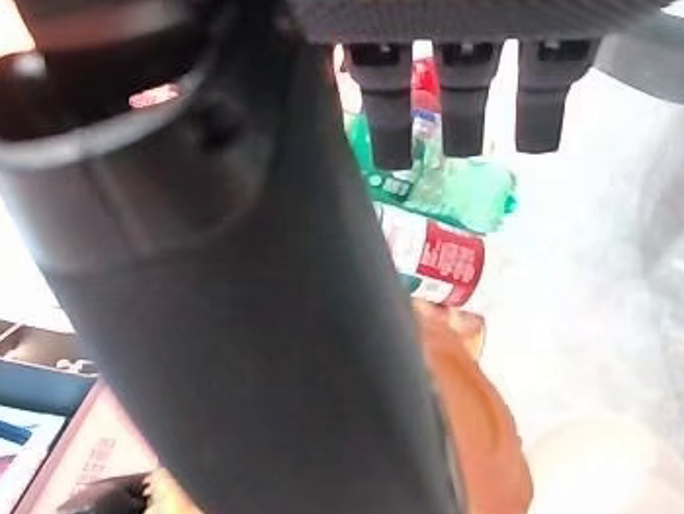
Which one is closer up, point <6, 53> or point <409, 487>? Use a full sentence. Answer: Between point <6, 53> and point <409, 487>, the one more in the foreground is point <6, 53>.
Which one is closer to the lens, point <192, 387> or point <471, 454>, in this image? Use a full sentence. Answer: From the camera's viewpoint, the closer of point <192, 387> and point <471, 454> is point <192, 387>.
Depth reading at point <274, 212>? Use a full sentence. Answer: From where the picture was taken, point <274, 212> is about 2 inches away.
Please report the distance between the lens and point <317, 440>. Use a full sentence. Answer: Point <317, 440> has a depth from the camera of 3 inches.
Say how far point <471, 454> is from point <317, 440>. Use a full sentence. Answer: The distance of point <471, 454> from point <317, 440> is about 2 inches.
What's the 3D distance point <6, 53> to point <274, 212>? Use a full sentence. Answer: The vector from point <6, 53> to point <274, 212> has a length of 1 inch.
